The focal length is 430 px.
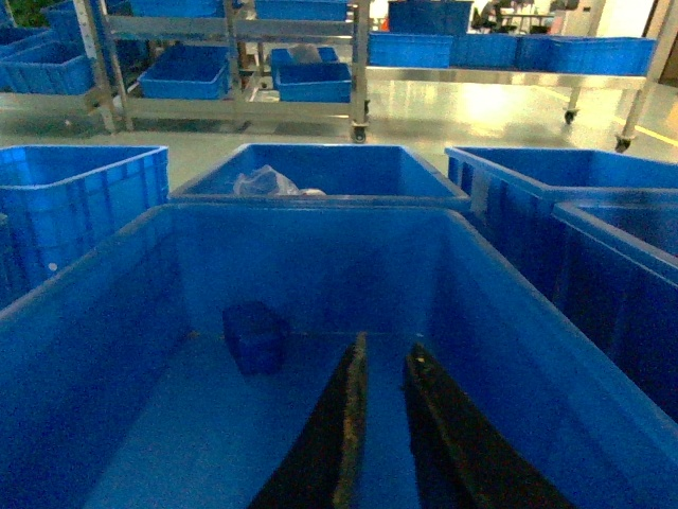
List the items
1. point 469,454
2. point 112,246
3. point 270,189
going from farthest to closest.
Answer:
1. point 270,189
2. point 112,246
3. point 469,454

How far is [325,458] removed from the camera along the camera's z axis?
65 mm

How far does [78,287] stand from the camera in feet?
0.96

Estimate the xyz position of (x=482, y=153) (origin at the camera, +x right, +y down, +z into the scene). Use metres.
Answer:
(0.286, -0.242, 0.922)

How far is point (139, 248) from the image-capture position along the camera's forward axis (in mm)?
386

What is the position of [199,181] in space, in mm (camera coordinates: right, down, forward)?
(-196, -109, 558)

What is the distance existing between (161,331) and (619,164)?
88.8 cm

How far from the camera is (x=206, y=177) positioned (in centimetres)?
59.0

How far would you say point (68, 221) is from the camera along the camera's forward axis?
566 millimetres

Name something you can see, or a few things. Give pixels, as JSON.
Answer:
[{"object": "blue bin", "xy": [318, 215]}]

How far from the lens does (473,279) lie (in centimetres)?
37.0

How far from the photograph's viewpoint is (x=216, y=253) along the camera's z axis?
472 mm

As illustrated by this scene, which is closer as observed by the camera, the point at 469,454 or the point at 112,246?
the point at 469,454

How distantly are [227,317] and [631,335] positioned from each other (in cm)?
38.6

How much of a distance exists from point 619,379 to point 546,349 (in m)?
0.05

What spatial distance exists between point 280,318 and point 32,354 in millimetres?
273

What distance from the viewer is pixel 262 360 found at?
43.0cm

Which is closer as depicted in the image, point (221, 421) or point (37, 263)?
point (221, 421)
